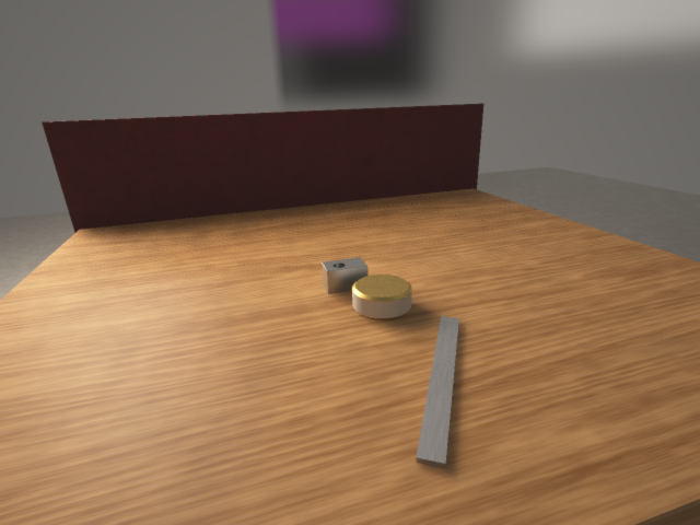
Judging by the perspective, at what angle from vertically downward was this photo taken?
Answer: 68 deg.
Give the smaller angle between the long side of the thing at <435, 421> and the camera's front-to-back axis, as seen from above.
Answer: 17 deg.
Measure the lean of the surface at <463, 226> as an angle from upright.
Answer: 90 deg.
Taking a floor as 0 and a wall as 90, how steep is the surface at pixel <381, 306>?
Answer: 89 deg.
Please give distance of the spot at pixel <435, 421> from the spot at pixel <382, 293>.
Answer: 0.21 m.
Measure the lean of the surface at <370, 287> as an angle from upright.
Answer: 90 deg.
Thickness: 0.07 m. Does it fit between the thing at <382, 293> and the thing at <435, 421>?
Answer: No.
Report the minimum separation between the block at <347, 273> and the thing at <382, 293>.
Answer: 0.02 m.
